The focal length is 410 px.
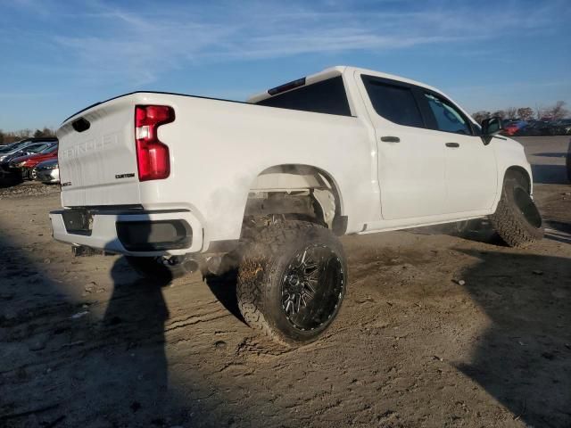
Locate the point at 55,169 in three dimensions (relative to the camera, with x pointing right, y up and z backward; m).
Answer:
(-8.12, 1.56, -14.46)

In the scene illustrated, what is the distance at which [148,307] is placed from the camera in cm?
350

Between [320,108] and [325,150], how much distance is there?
981 mm

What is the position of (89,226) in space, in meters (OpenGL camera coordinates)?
(-1.37, -0.09, -2.86)

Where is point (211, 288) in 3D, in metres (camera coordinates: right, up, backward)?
(-0.72, -0.73, -3.98)

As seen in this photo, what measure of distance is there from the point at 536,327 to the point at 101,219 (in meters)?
3.05

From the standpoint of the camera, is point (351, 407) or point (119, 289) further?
point (119, 289)

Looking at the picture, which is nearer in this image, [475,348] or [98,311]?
[475,348]

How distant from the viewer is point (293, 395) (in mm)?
2207

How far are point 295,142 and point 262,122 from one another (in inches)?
11.4

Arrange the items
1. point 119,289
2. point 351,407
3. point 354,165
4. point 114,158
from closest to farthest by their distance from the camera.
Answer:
point 351,407, point 114,158, point 354,165, point 119,289

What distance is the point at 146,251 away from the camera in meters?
2.33

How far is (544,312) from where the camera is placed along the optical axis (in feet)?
10.3

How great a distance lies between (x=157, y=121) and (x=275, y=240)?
3.35ft

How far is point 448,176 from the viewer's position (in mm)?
4062

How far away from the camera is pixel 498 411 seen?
79.4 inches

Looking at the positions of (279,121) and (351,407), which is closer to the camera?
(351,407)

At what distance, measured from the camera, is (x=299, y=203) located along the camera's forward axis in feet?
10.9

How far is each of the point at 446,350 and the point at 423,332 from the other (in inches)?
11.5

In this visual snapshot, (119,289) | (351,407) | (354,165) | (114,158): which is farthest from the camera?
(119,289)

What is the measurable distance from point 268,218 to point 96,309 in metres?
1.71

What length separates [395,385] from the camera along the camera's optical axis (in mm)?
2275

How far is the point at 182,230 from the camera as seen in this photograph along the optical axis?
2316 mm
